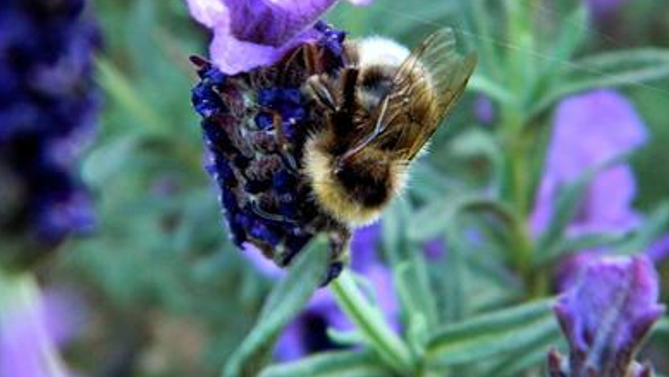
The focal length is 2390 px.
**Question:** Report the depth value at the bumblebee. Answer in a sentence.
**Answer:** In camera coordinates, the bumblebee has a depth of 17.6 centimetres.

**Question:** Out of the narrow grey-green leaf at (x=260, y=348) and the green leaf at (x=614, y=73), which one is the farther away? Answer in a sentence.
**Answer:** Of the narrow grey-green leaf at (x=260, y=348) and the green leaf at (x=614, y=73), the one sitting further away is the green leaf.

**Question:** I want to know how far the green leaf at (x=614, y=73) is from the dark purple flower spike at (x=606, y=360). Answer in a sentence.
**Answer:** The estimated distance from the dark purple flower spike at (x=606, y=360) to the green leaf at (x=614, y=73) is 6.5 centimetres.

**Question:** Say the depth of the dark purple flower spike at (x=606, y=360). Answer in a sentence.
**Answer:** The distance from the camera to the dark purple flower spike at (x=606, y=360) is 17.9 centimetres.

